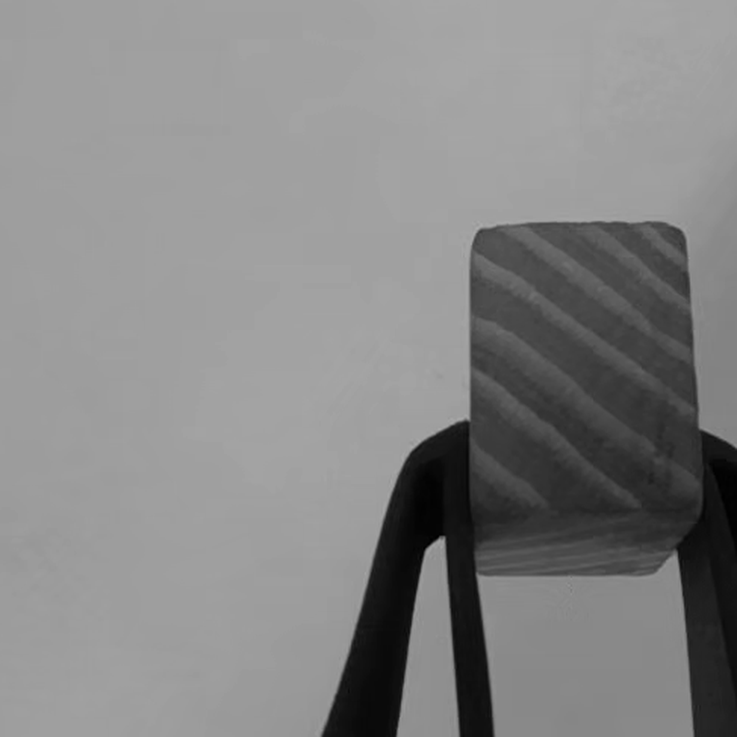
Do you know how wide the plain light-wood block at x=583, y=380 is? 2.6 centimetres
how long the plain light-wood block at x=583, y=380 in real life 4.4 centimetres
